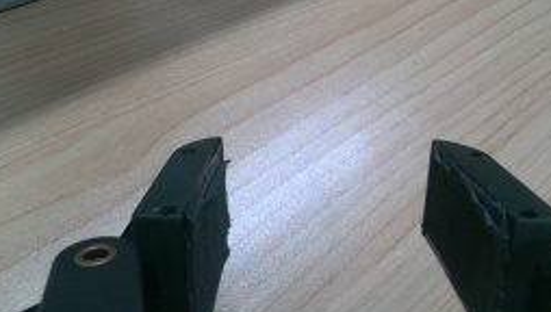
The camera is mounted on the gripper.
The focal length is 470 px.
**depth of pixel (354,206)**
Somewhere near 15.5 cm.

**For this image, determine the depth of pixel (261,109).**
16.9 cm or so.

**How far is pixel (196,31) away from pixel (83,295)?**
Estimated: 13.5 cm.

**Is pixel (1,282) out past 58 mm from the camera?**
Yes

